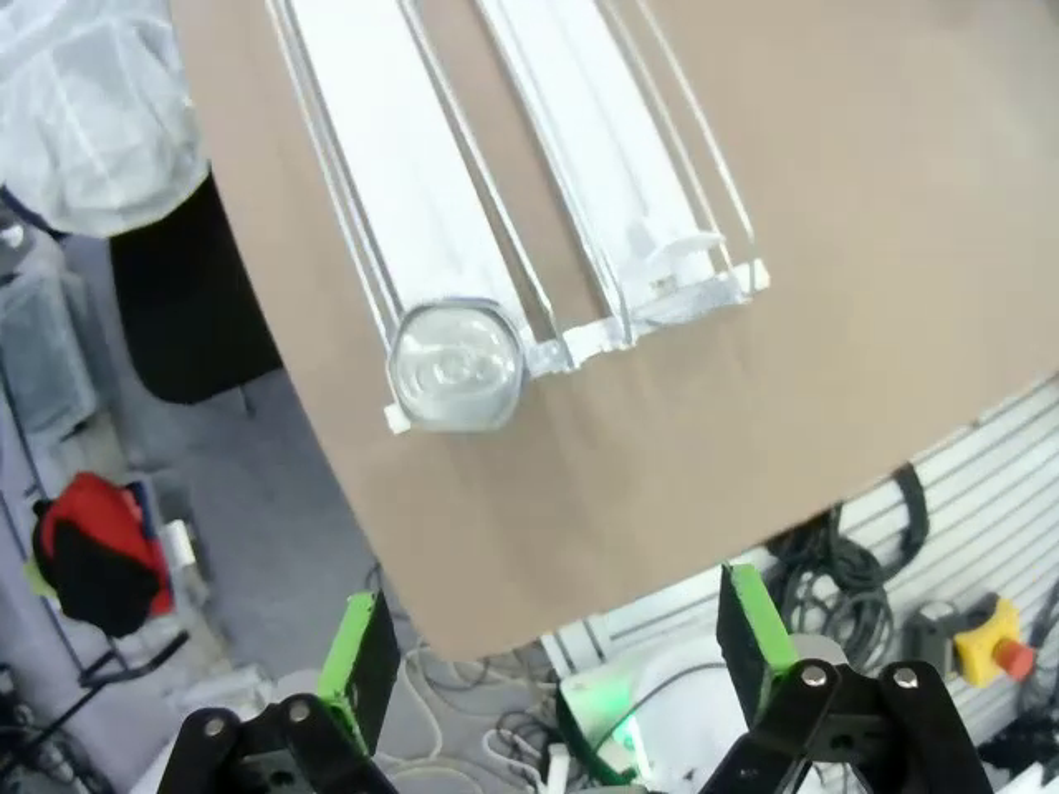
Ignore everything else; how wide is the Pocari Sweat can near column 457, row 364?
2.0 inches
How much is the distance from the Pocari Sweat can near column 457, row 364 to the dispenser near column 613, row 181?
7.3 inches
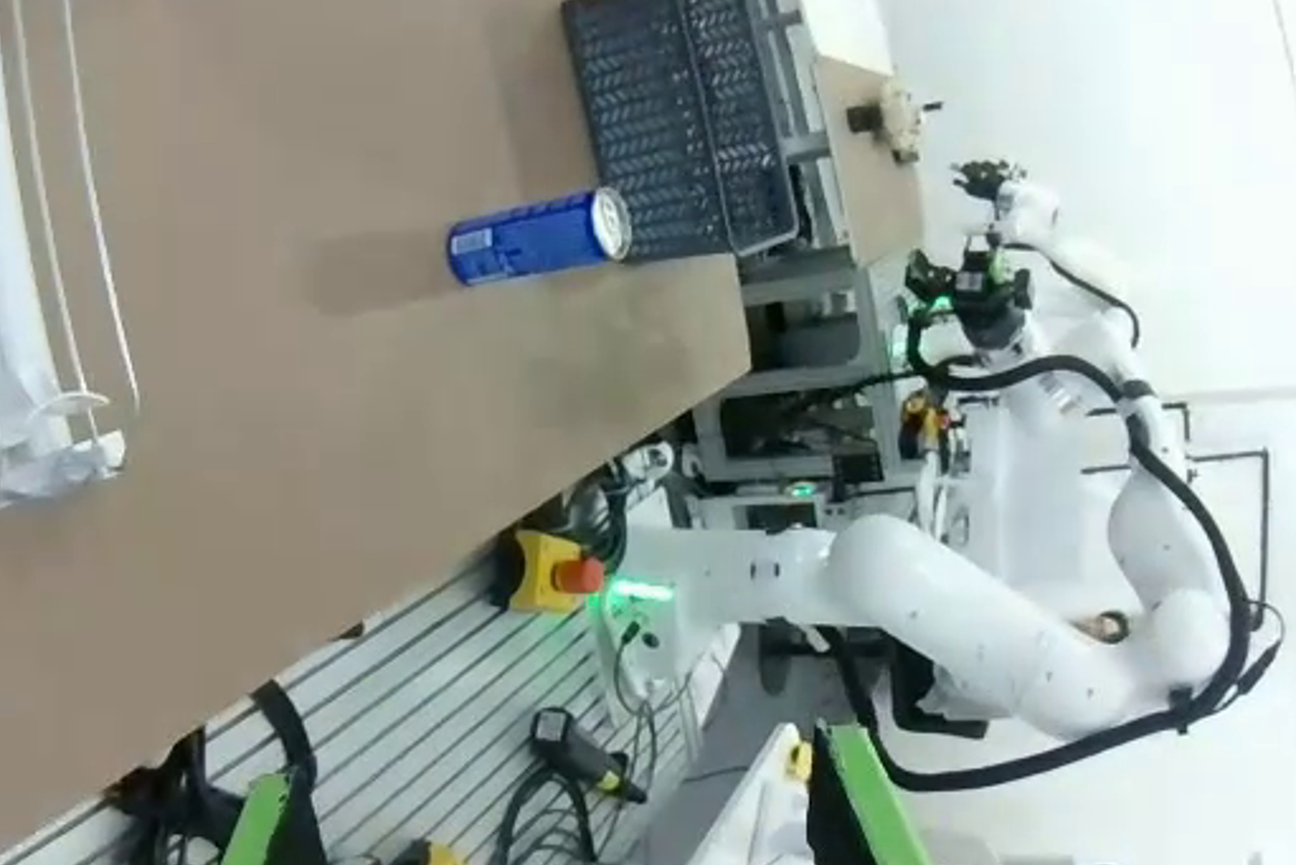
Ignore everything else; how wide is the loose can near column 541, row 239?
2.0 inches
